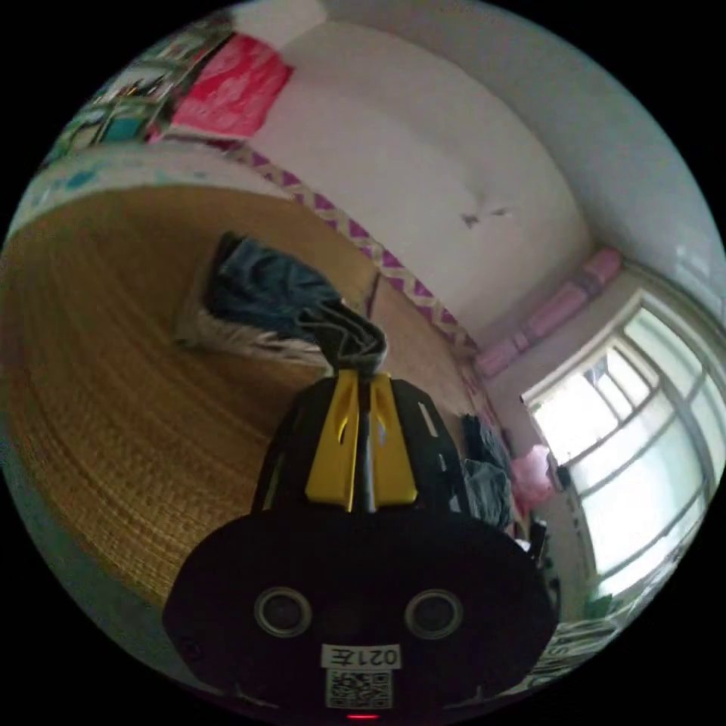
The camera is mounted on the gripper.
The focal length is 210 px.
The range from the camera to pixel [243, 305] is 44 centimeters.
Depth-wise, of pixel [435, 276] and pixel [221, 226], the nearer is pixel [221, 226].
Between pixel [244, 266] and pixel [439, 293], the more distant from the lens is pixel [439, 293].
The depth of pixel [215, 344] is 39 centimeters.
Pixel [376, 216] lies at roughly 185 centimeters from the camera.
